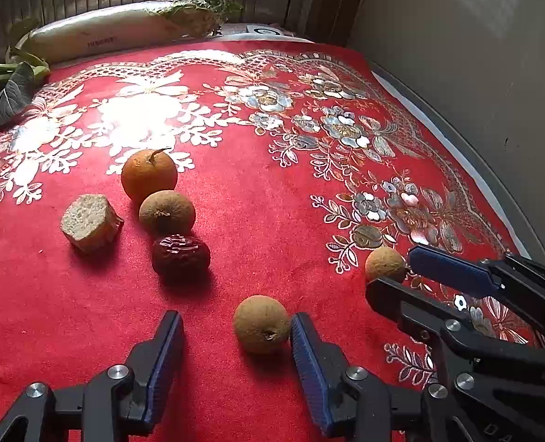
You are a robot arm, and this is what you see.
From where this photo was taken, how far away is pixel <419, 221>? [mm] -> approximately 200 mm
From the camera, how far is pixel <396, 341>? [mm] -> approximately 136 mm
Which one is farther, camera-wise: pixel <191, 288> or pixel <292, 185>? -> pixel <292, 185>
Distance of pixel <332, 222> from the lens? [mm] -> approximately 178 mm
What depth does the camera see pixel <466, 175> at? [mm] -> approximately 285 mm
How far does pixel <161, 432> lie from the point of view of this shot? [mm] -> approximately 87 mm
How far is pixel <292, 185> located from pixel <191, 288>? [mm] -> approximately 97 mm
